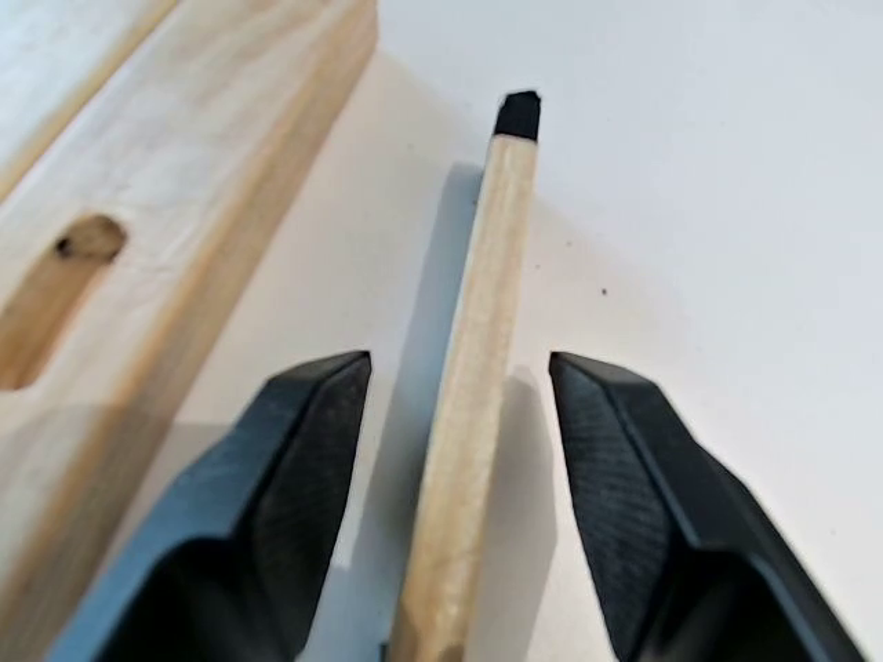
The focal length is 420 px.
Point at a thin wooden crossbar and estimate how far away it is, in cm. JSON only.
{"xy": [504, 207], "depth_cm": 9.7}
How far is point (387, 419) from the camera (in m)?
0.09
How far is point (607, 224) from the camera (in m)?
0.12
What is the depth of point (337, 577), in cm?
8.0
